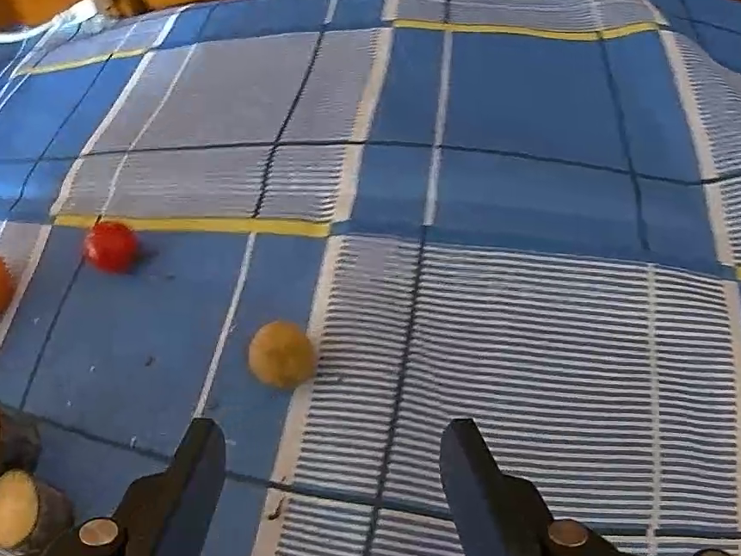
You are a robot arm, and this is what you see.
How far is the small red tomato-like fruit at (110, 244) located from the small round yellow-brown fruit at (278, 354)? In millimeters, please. 105 millimeters
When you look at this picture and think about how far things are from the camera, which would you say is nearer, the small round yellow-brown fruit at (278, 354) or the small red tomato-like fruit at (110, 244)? the small round yellow-brown fruit
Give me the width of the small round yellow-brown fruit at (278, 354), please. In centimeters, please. 2.4 centimeters
